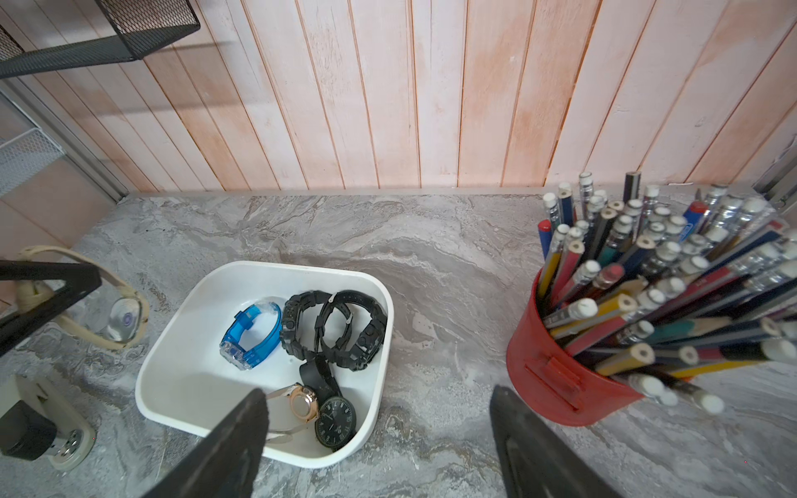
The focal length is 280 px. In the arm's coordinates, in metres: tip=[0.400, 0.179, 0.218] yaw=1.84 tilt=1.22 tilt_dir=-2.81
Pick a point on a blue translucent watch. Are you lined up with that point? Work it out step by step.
Blue translucent watch: at (245, 358)
Where the gripper would land, going straight down: (425, 479)
Offset right in the picture ≈ -0.187 m
Offset up in the picture ≈ 0.096 m
Picture right, in the arm's axes = (cos(yaw), sin(yaw)) = (cos(1.84), sin(1.84)) = (-0.266, 0.964)
Picture up, in the arm's axes = (-sin(yaw), cos(yaw)) = (-0.964, -0.266)
Move = offset right × picture right + offset up × picture up = -0.187 × (-0.266, 0.964) + 0.096 × (-0.964, -0.266) = (-0.043, -0.206) m
Goal = tip + move = (0.400, 0.179) + (-0.043, -0.206) = (0.357, -0.027) m
Length of the move = √((-0.043)² + (-0.206)²) = 0.210 m
Lined up (within 0.02 m)? 0.210 ≥ 0.02, so no
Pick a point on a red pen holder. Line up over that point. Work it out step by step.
Red pen holder: at (574, 396)
Where the gripper would land, going straight down: (425, 479)
Offset right in the picture ≈ 0.114 m
Offset up in the picture ≈ 0.035 m
Picture right, in the arm's axes = (cos(yaw), sin(yaw)) = (cos(1.84), sin(1.84)) = (-0.266, 0.964)
Picture up, in the arm's axes = (-sin(yaw), cos(yaw)) = (-0.964, -0.266)
Move = offset right × picture right + offset up × picture up = 0.114 × (-0.266, 0.964) + 0.035 × (-0.964, -0.266) = (-0.064, 0.101) m
Goal = tip + move = (0.400, 0.179) + (-0.064, 0.101) = (0.336, 0.280) m
Length of the move = √((-0.064)² + 0.101²) = 0.120 m
Already lined up (within 0.02 m)? 0.120 ≥ 0.02, so no
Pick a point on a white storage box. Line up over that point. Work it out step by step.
White storage box: at (189, 386)
Where the gripper would land, going straight down: (425, 479)
Offset right in the picture ≈ -0.245 m
Offset up in the picture ≈ 0.073 m
Picture right, in the arm's axes = (cos(yaw), sin(yaw)) = (cos(1.84), sin(1.84)) = (-0.266, 0.964)
Picture up, in the arm's axes = (-sin(yaw), cos(yaw)) = (-0.964, -0.266)
Move = offset right × picture right + offset up × picture up = -0.245 × (-0.266, 0.964) + 0.073 × (-0.964, -0.266) = (-0.005, -0.256) m
Goal = tip + move = (0.400, 0.179) + (-0.005, -0.256) = (0.395, -0.077) m
Length of the move = √((-0.005)² + (-0.256)²) = 0.256 m
Already lined up (within 0.02 m)? 0.256 ≥ 0.02, so no
